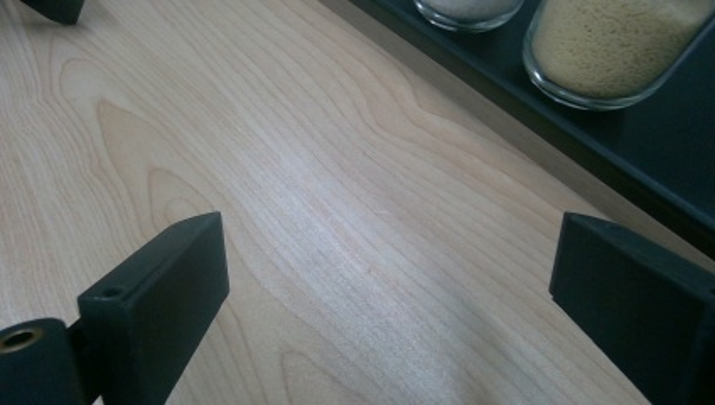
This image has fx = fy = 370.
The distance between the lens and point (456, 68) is 16.9 cm.
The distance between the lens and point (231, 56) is 18.2 cm.
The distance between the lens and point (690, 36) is 11.8 cm.
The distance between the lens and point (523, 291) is 12.1 cm.
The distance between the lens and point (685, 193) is 12.9 cm.
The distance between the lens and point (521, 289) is 12.1 cm.
